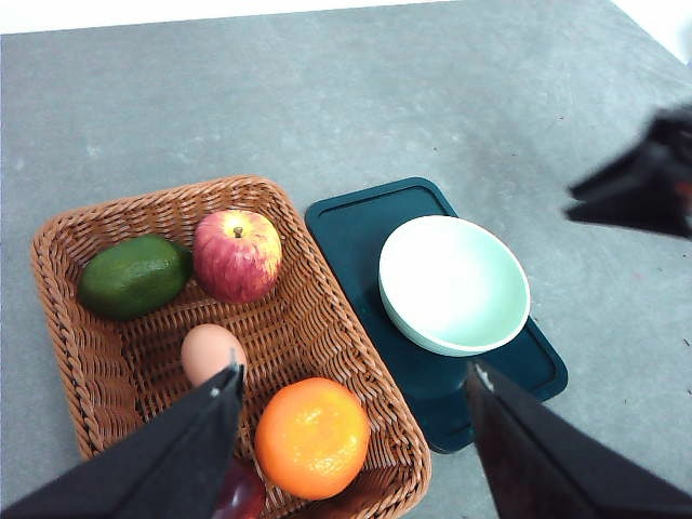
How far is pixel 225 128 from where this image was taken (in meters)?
0.560

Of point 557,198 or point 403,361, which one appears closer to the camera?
point 403,361

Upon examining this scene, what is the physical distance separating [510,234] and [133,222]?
1.293 feet

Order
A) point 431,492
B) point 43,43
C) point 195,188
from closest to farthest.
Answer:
point 431,492, point 195,188, point 43,43

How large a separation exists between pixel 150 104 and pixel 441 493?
19.56 inches

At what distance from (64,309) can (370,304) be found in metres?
0.250

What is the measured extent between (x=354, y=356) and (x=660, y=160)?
0.252 m

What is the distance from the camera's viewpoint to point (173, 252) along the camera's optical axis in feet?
1.273

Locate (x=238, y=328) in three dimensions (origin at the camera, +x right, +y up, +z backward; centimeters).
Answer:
(-10.3, -5.9, -41.6)

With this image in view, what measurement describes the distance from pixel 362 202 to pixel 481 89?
0.310m

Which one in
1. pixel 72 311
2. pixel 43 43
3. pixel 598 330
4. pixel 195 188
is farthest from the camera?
pixel 43 43

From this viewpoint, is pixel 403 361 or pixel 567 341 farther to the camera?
pixel 567 341

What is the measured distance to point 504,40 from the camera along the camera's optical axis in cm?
81.1

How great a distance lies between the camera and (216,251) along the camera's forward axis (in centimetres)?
37.4

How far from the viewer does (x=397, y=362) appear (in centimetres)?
44.1

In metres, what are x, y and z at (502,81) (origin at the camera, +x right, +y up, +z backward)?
(0.213, 0.265, -0.738)

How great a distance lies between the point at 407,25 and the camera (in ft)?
2.535

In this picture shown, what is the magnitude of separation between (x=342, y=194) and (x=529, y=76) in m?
0.414

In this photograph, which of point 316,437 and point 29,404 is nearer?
point 316,437

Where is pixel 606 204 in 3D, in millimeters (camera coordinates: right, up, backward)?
(176, 38, -352)

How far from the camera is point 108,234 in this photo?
1.312ft

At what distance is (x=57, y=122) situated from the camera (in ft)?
1.679

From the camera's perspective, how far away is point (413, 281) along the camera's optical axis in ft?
1.593
